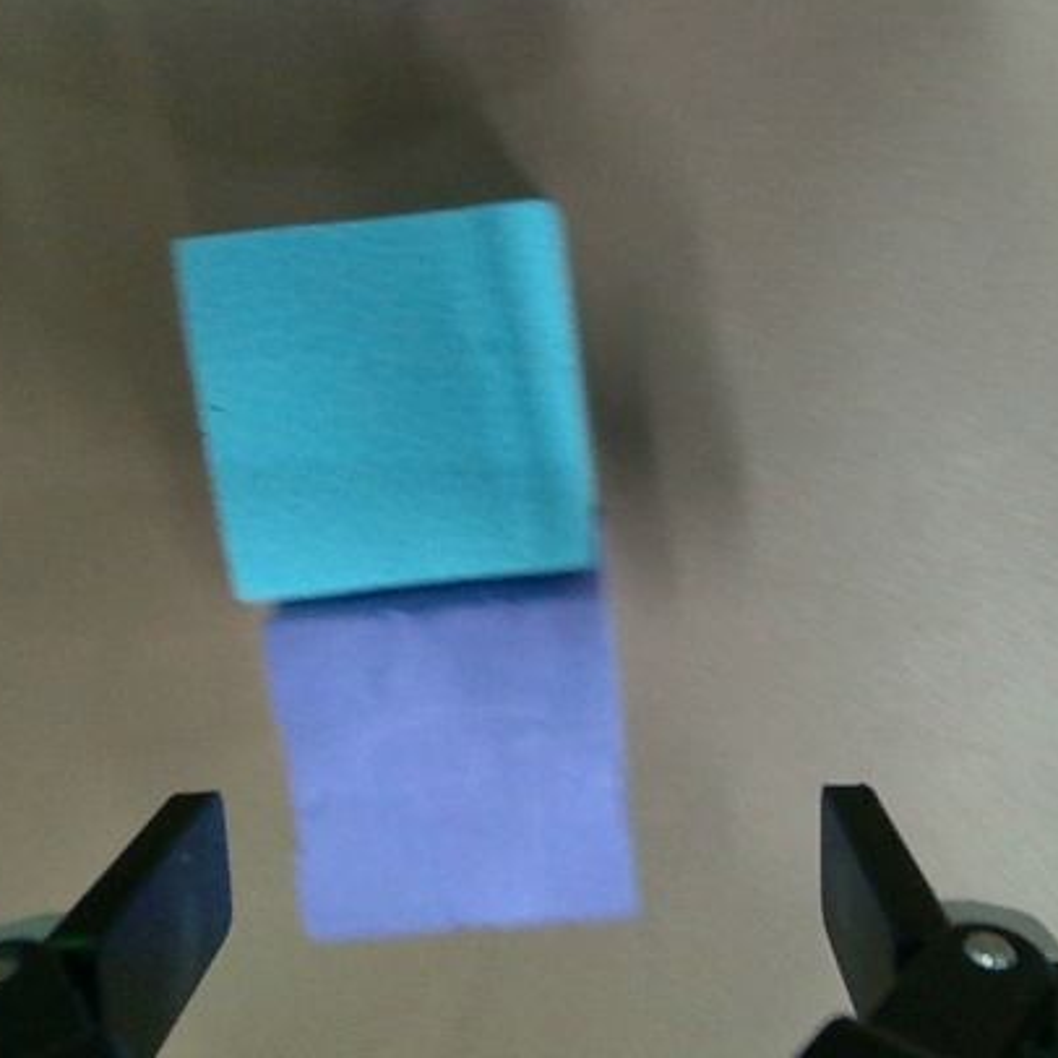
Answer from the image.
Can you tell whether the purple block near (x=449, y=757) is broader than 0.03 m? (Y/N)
Y

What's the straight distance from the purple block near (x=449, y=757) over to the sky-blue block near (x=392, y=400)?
About 0.062 m

